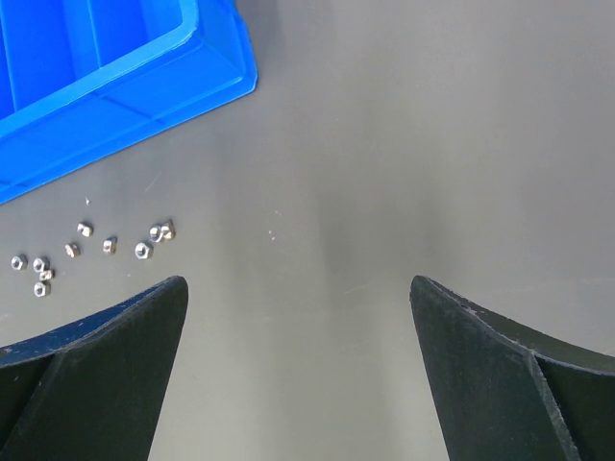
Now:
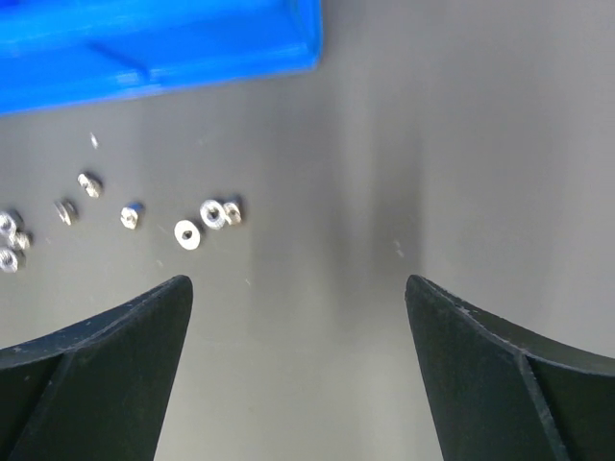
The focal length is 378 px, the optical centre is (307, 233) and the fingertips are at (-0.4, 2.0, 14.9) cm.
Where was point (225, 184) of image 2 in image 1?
[170, 210]
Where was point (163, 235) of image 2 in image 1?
[129, 255]
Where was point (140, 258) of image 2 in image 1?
[117, 273]
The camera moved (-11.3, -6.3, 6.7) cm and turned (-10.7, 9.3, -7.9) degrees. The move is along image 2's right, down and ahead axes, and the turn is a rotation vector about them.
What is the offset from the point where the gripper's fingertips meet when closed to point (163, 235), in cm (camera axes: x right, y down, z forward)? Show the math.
In image 1: (129, 255)
Lens distortion: small
Corrected for the turn = (129, 255) rotated by (10.7, -9.3, 7.9) degrees = (48, 151)
Disparity in x = 48 - 163 = -115 px
Pixels from centre = 48 - 307 = -259 px
Depth = (focal length * move right - pixels from centre * move ahead) / disparity = (378 * (-11.3) - (-259) * 6.7) / (-115) = (-4271.4 - (-1735.3)) / (-115) = -2536.1 / (-115) = 22.1 cm
Right of the camera = (x - centre x) * depth / focal length = (163 - 307) * 22.1 / 378 = -8.4 cm
Down from the camera = (y - centre y) * depth / focal length = (235 - 233) * 22.1 / 378 = 0.1 cm
From the fingertips = (right, down, depth) - fingertips = (-8.4, 0.1, 22.1) - (-0.4, 2.0, 14.9) = (-8.0, -1.9, 7.2) cm
Would closing now pinch that exact spot? no
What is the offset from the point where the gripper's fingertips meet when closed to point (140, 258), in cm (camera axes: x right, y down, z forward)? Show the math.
In image 1: (117, 273)
Lens distortion: small
Corrected for the turn = (117, 273) rotated by (10.7, -9.3, 7.9) degrees = (32, 169)
Disparity in x = 32 - 140 = -108 px
Pixels from centre = 32 - 307 = -275 px
Depth = (focal length * move right - pixels from centre * move ahead) / disparity = (378 * (-11.3) - (-275) * 6.7) / (-108) = (-4271.4 - (-1842.5)) / (-108) = -2428.9 / (-108) = 22.5 cm
Right of the camera = (x - centre x) * depth / focal length = (140 - 307) * 22.5 / 378 = -9.9 cm
Down from the camera = (y - centre y) * depth / focal length = (258 - 233) * 22.5 / 378 = 1.5 cm
From the fingertips = (right, down, depth) - fingertips = (-9.9, 1.5, 22.5) - (-0.4, 2.0, 14.9) = (-9.5, -0.5, 7.6) cm
Would closing now pinch that exact spot? no
